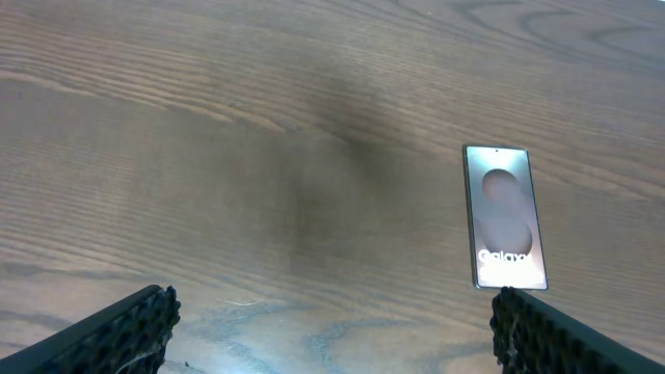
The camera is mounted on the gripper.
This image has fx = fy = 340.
Distance from the claw tips to the phone located at column 504, row 230 is estimated at 13 inches.
